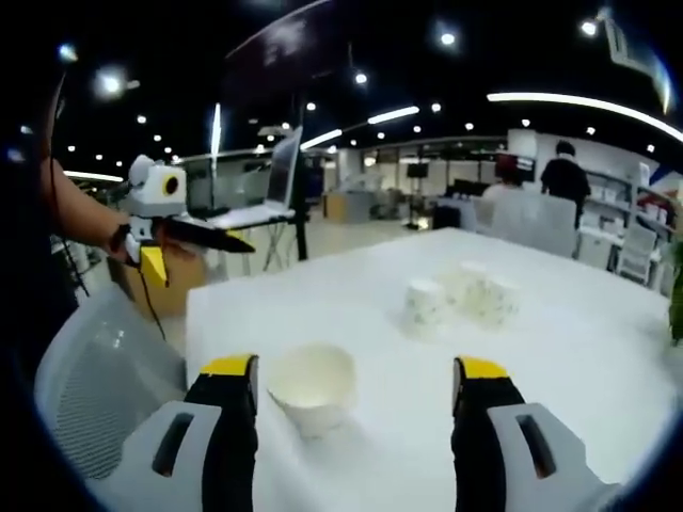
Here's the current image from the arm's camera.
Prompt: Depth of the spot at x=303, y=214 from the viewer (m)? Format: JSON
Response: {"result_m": 0.764}

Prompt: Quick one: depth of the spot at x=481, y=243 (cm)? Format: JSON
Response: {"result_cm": 86.6}

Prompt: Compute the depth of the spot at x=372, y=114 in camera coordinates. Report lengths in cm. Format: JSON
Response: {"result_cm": 444.0}

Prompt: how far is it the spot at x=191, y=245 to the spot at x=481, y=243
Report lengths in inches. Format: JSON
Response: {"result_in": 39.1}

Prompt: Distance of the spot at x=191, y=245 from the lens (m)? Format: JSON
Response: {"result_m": 0.258}

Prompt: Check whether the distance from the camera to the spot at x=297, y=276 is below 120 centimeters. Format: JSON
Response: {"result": true}

